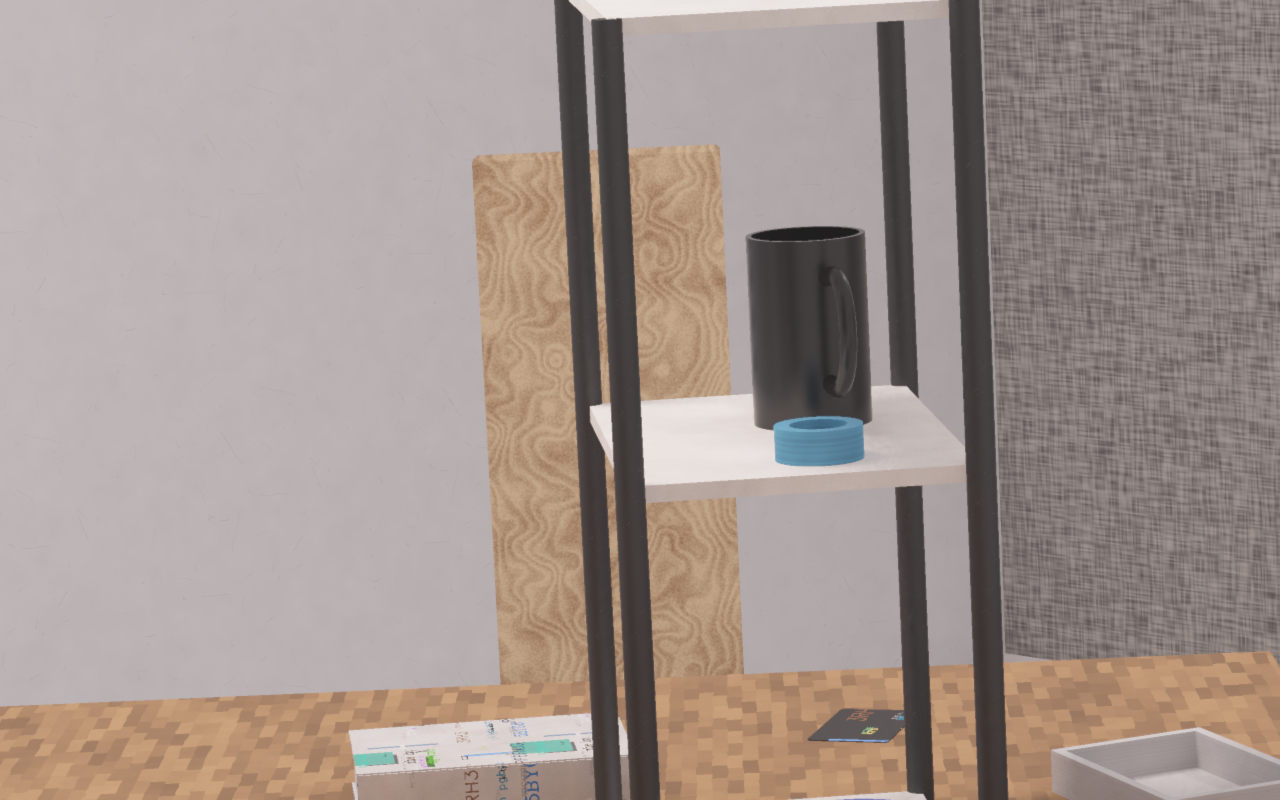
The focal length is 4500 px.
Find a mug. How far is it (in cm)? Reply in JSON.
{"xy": [808, 324], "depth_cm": 252.9}
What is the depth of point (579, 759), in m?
2.743
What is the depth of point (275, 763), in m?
2.913
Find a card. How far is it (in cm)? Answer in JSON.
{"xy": [861, 726], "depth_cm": 293.1}
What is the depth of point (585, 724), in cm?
282.9
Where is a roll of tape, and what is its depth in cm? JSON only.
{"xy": [819, 441], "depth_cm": 242.7}
